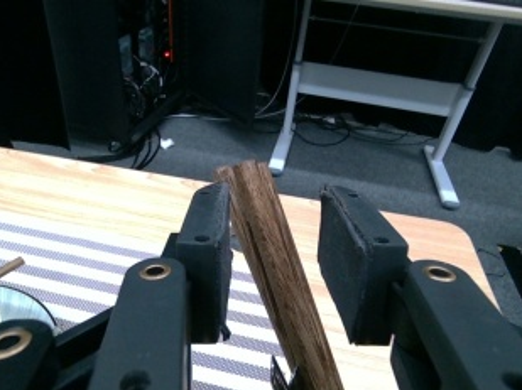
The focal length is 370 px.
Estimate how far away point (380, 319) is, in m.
0.081
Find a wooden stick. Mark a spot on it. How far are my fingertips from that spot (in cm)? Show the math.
Where the fingertips would meet: pixel (274, 224), depth ≈ 11.2 cm
Wooden stick: pixel (261, 223), depth ≈ 9.4 cm
Forward = object depth − fingertip depth = 9.4 − 11.2 = -1.8 cm
Right of the fingertips ≈ -0.5 cm
Down from the fingertips ≈ -0.1 cm
Straight-line distance = √(forward² + right² + down²) = √((-1.8)² + (-0.5)² + (-0.1)²) = 1.9 cm
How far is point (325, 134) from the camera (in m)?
1.926
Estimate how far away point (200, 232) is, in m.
0.079
